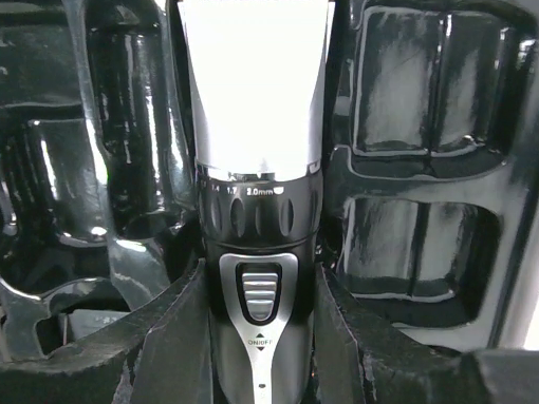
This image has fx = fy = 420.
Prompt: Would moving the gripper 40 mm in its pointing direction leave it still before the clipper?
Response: No.

